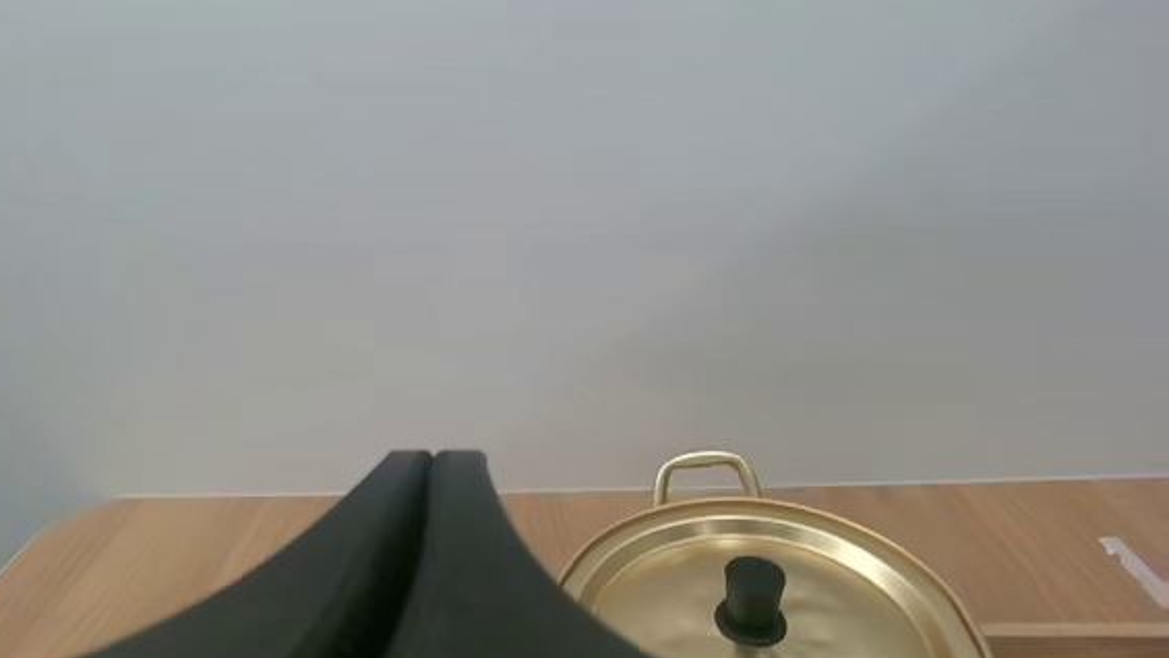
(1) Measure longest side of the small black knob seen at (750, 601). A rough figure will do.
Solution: 33 mm.
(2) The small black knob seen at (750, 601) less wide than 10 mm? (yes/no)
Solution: No.
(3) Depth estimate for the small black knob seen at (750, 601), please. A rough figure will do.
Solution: 307 mm.
